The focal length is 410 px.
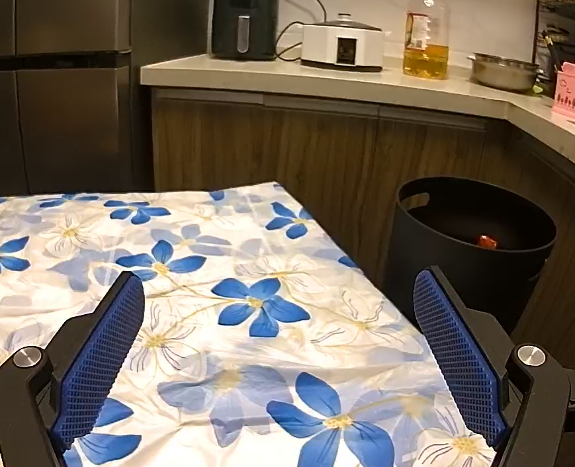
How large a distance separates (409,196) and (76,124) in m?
0.868

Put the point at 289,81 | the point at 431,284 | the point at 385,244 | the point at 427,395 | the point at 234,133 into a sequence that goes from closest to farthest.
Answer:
the point at 431,284
the point at 427,395
the point at 289,81
the point at 234,133
the point at 385,244

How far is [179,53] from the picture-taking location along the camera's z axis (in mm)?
1209

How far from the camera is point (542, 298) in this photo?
0.703 meters

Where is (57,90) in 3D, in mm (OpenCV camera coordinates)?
(-620, -363, 905)

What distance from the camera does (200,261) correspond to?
46.2 centimetres

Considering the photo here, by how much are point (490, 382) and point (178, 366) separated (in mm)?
293

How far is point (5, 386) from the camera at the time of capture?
67 mm

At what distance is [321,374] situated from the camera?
13.15 inches

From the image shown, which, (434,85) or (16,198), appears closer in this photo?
(16,198)

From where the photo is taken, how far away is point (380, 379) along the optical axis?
0.330 meters

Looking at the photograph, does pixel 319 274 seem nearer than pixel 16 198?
Yes

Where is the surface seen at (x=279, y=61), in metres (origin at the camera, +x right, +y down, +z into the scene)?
(-0.025, -0.563, 1.244)

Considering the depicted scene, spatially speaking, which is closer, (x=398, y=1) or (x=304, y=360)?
(x=304, y=360)

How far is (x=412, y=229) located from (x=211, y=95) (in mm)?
743

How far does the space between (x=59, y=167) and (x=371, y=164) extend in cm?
87.6

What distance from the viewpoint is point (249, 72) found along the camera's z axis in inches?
37.38

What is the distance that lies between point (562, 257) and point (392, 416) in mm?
570

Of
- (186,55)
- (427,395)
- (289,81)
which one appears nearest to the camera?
(427,395)

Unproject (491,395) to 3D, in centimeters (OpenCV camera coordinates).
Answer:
(4.3, 3.6, 7.4)

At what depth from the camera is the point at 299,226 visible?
0.594 m

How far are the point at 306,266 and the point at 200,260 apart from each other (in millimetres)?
128

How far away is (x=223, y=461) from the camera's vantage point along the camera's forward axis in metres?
0.257
